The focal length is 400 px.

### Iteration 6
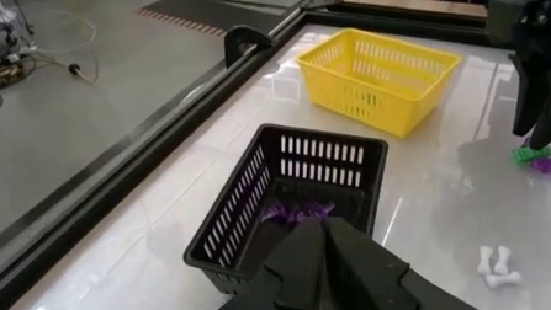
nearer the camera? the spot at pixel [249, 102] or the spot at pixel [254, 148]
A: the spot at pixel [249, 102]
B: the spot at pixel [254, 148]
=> B: the spot at pixel [254, 148]
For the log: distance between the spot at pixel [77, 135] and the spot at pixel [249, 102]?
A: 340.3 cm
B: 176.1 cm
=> B: 176.1 cm
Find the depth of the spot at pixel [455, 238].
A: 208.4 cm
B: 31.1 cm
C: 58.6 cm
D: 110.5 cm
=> B: 31.1 cm
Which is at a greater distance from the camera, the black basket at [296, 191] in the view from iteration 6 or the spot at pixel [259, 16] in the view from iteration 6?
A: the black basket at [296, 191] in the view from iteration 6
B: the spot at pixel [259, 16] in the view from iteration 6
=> B: the spot at pixel [259, 16] in the view from iteration 6
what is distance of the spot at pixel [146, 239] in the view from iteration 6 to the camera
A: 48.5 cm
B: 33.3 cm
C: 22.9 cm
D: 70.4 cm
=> B: 33.3 cm

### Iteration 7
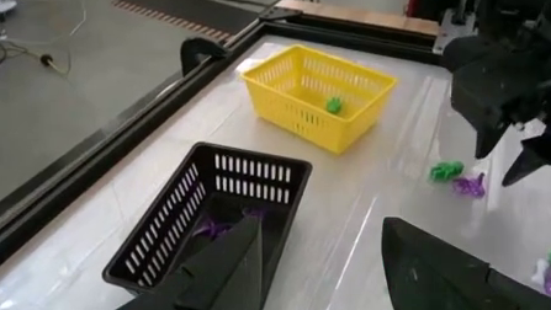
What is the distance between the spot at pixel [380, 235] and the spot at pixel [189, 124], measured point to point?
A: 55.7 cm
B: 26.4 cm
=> B: 26.4 cm
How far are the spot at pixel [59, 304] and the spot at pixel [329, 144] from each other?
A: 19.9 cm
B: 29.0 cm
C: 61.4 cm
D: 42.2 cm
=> B: 29.0 cm

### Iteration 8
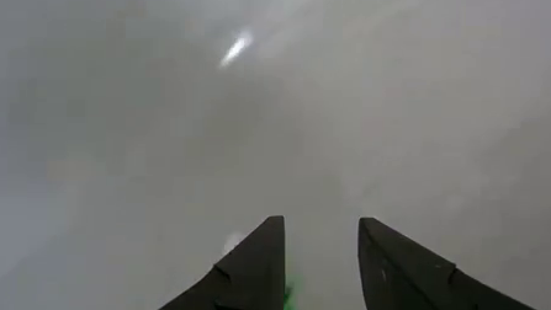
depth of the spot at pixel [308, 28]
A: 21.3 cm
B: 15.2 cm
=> B: 15.2 cm
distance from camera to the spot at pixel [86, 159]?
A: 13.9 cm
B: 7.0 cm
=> A: 13.9 cm
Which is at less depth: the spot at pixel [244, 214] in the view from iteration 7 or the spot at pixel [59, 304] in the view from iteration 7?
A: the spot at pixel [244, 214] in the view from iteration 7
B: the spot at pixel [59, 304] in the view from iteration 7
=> B: the spot at pixel [59, 304] in the view from iteration 7
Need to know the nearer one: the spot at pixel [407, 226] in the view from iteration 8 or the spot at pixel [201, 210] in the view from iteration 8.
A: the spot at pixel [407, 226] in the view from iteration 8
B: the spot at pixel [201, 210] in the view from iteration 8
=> B: the spot at pixel [201, 210] in the view from iteration 8
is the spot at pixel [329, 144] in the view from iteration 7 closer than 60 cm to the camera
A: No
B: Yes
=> B: Yes
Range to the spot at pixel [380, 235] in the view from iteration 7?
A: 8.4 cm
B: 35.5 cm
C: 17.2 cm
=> B: 35.5 cm
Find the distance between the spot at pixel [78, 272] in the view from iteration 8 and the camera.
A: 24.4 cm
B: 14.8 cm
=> B: 14.8 cm
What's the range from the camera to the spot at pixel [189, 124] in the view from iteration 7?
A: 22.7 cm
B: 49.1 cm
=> B: 49.1 cm
